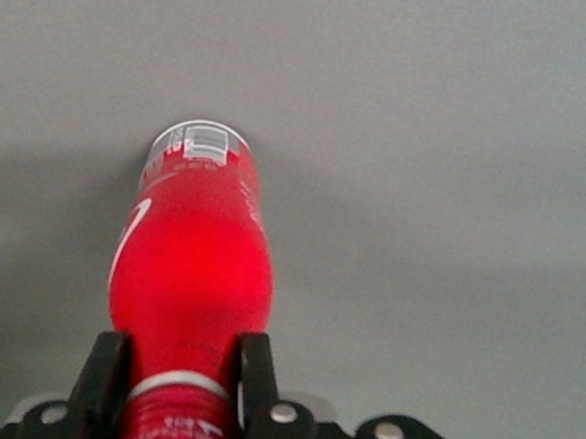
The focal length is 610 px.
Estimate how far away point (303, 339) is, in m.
0.329
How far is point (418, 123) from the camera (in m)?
0.292
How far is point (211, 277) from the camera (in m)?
0.161
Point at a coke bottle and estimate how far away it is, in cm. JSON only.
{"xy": [188, 254], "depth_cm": 16.5}
